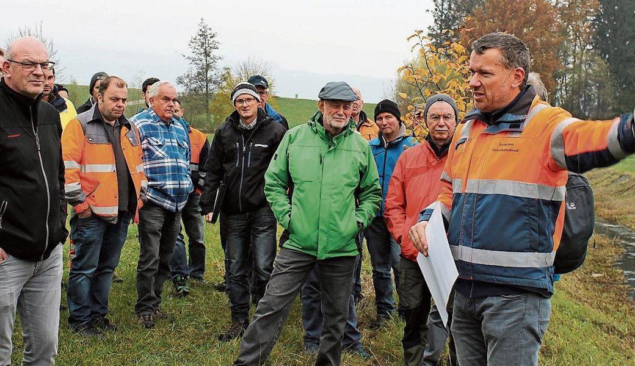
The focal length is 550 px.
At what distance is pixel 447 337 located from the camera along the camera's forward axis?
16.2 ft

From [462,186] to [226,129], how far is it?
3.08 meters

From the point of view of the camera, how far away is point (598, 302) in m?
9.48

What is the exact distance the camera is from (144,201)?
5.63 metres

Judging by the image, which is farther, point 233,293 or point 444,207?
point 233,293

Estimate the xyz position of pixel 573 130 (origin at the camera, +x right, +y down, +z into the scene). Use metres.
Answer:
(1.12, -0.23, 2.41)

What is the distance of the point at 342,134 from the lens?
4457 mm

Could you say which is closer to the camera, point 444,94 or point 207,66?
point 444,94

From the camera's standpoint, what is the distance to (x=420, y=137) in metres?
6.52

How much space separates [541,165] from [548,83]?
104 feet

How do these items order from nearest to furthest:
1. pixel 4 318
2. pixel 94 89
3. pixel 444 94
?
pixel 4 318 → pixel 444 94 → pixel 94 89

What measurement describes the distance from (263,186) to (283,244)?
1.07 metres

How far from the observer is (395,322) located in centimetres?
589

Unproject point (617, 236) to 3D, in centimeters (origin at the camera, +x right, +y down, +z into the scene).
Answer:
(824, 147, 1518)

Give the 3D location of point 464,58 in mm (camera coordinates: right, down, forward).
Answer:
(1627, -1378, 6102)

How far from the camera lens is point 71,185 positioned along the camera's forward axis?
4.97 meters

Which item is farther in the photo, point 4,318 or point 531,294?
point 4,318

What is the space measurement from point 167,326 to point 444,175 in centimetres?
345

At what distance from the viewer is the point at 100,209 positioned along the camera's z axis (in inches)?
203

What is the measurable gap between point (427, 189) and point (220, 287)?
11.1 feet

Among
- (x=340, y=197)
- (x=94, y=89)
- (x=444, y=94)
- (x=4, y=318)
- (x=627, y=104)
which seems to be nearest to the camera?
(x=4, y=318)

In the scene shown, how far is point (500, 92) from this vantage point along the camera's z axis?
285 centimetres

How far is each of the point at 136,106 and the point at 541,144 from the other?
39382 mm
